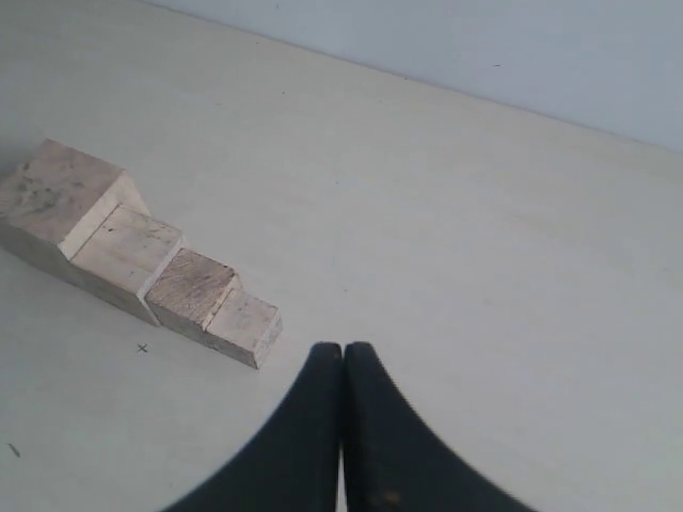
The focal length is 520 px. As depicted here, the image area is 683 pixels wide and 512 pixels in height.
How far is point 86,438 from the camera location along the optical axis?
1.246 ft

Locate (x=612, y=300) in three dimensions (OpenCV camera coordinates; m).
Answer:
(0.228, 0.054, 0.444)

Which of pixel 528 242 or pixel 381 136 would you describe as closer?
pixel 528 242

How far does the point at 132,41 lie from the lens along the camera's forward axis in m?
0.613

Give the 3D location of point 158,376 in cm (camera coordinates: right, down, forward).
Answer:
(-13.8, 10.7, 40.4)

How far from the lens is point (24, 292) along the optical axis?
0.441m

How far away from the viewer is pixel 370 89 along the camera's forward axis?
579mm

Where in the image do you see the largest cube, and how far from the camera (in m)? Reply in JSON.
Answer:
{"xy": [57, 196], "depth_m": 0.394}

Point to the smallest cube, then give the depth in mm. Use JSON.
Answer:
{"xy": [248, 328], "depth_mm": 383}

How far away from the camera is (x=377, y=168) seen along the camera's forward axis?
51.8 cm

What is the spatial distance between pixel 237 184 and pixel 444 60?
25.2cm

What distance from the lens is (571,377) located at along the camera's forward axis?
0.409m

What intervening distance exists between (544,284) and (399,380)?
15.4cm

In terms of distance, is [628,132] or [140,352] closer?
[140,352]

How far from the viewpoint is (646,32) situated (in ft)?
1.462

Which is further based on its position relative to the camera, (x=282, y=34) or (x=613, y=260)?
(x=282, y=34)

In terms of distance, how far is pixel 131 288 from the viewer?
0.375 meters

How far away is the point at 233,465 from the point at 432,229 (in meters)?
0.421

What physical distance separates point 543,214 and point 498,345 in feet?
0.467
